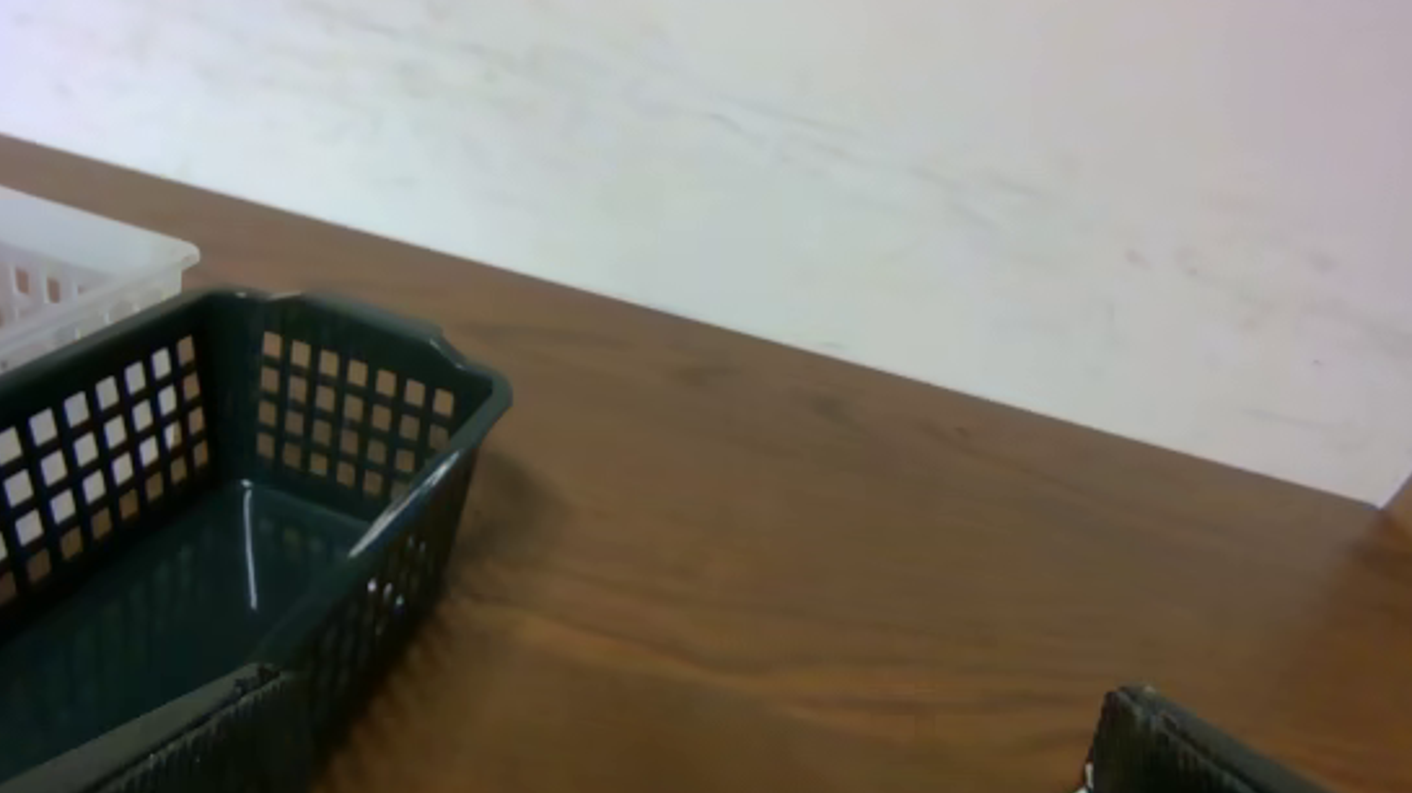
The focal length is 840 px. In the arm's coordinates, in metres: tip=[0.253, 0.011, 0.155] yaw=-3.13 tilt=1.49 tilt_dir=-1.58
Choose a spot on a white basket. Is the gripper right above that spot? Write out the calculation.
White basket: at (6, 270)
Spot straight below the gripper: below the picture
Offset right in the picture ≈ -0.261 m
Offset up in the picture ≈ 0.251 m
Picture right, in the arm's axes = (cos(yaw), sin(yaw)) = (cos(-3.13), sin(-3.13)) = (-1.000, -0.012)
Picture up, in the arm's axes = (-sin(yaw), cos(yaw)) = (0.012, -1.000)
Move = offset right · picture right + offset up · picture up = -0.261 · (-1.000, -0.012) + 0.251 · (0.012, -1.000) = (0.264, -0.248) m
Goal = tip + move = (0.253, 0.011) + (0.264, -0.248) = (0.517, -0.237) m
Distance to move = √(0.264² + (-0.248)²) = 0.362 m
Lined up (within 0.02 m)? 0.362 ≥ 0.02, so no
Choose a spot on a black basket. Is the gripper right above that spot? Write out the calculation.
Black basket: at (167, 511)
Spot straight below the gripper: below the picture
Offset right in the picture ≈ -0.178 m
Offset up in the picture ≈ 0.198 m
Picture right, in the arm's axes = (cos(yaw), sin(yaw)) = (cos(-3.13), sin(-3.13)) = (-1.000, -0.012)
Picture up, in the arm's axes = (-sin(yaw), cos(yaw)) = (0.012, -1.000)
Move = offset right · picture right + offset up · picture up = -0.178 · (-1.000, -0.012) + 0.198 · (0.012, -1.000) = (0.180, -0.196) m
Goal = tip + move = (0.253, 0.011) + (0.180, -0.196) = (0.433, -0.185) m
Distance to move = √(0.180² + (-0.196)²) = 0.266 m
Lined up (within 0.02 m)? 0.266 ≥ 0.02, so no
